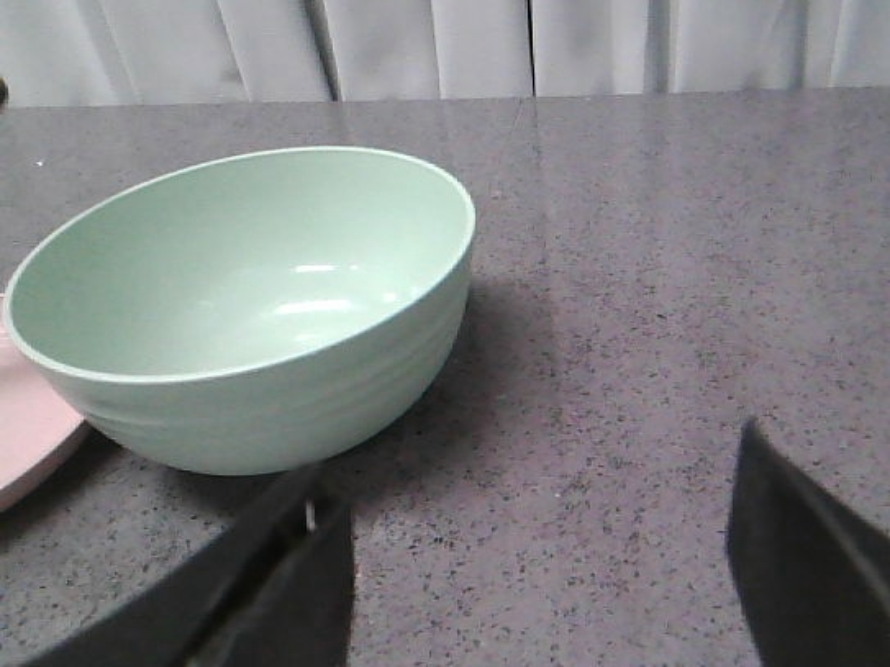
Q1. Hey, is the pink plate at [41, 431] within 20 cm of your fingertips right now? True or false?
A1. false

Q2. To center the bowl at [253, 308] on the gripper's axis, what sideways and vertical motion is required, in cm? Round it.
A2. 15 cm to the left and 9 cm down

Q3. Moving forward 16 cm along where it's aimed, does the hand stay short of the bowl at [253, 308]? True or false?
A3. true

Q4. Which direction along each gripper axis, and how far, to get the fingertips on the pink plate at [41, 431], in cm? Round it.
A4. 24 cm to the left, 13 cm down and 25 cm forward

